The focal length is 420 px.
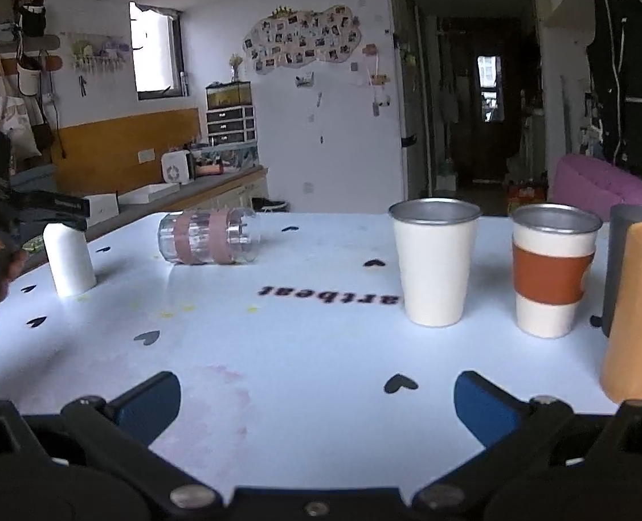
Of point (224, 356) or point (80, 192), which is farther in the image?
point (80, 192)

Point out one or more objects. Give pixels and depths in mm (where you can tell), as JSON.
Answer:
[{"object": "white metal cup", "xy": [434, 262], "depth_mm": 345}, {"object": "dark grey cup", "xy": [622, 240]}, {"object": "brown sleeve", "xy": [552, 271], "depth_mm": 300}]

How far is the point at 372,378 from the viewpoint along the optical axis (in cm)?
31.2

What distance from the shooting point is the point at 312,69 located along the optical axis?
2.869 m

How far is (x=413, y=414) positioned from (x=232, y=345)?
0.590ft

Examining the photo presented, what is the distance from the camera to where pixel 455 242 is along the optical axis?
334 millimetres

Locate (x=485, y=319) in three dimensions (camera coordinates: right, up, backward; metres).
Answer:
(0.155, -0.055, -0.376)

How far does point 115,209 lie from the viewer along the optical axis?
6.716 feet

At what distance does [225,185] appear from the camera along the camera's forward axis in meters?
2.749

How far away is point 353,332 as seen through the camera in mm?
379

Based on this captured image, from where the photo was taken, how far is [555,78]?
89.00 inches

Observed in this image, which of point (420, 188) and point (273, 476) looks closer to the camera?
point (273, 476)

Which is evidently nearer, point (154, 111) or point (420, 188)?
point (154, 111)

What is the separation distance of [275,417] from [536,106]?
3985mm

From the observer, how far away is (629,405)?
0.224ft

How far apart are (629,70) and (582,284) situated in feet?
3.069

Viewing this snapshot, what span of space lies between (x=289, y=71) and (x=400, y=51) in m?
0.829

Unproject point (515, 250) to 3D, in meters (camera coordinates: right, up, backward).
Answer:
(0.165, 0.009, -0.332)
